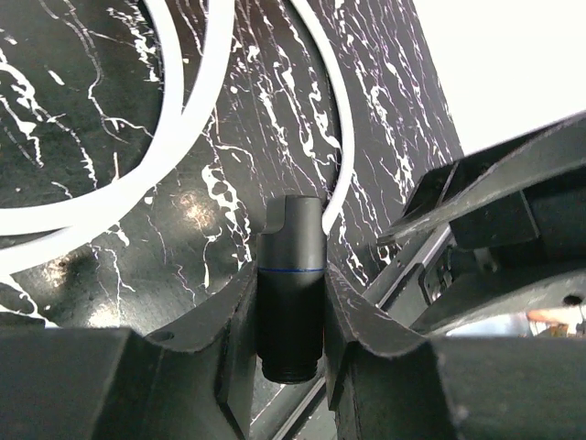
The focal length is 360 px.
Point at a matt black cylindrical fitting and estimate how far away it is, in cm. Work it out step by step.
Pixel: (291, 242)
Opposite edges: (289, 382), (292, 196)
Apparent span = sqrt((292 - 289)^2 + (382 - 196)^2) = 186 px
Real span: about 6.2 cm
Distance = focal length * real span / apparent span = 360 * 6.2 / 186 = 12.0 cm
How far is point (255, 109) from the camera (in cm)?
34.2
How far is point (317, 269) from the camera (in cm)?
12.3
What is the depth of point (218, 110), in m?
0.312
